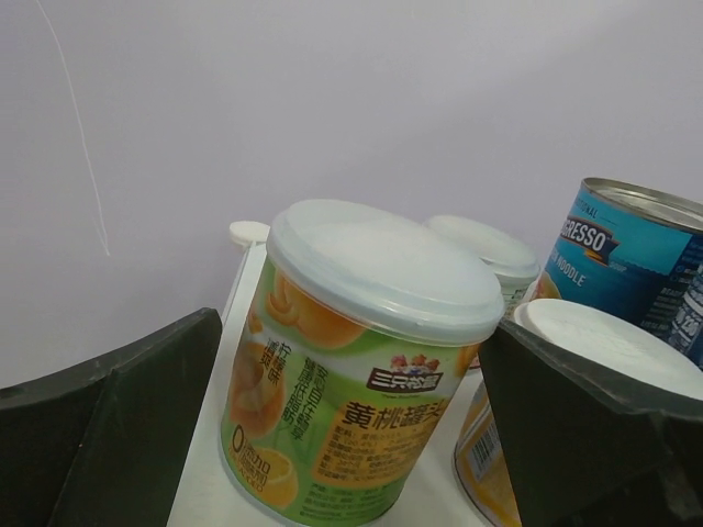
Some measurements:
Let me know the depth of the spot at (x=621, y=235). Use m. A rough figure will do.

0.21m.

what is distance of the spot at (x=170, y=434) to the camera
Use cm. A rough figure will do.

11cm.

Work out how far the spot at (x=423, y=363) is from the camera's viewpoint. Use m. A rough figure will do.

0.11m.

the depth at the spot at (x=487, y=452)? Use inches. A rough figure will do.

6in.

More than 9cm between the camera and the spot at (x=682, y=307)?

Yes.

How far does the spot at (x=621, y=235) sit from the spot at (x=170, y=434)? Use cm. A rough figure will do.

22cm.

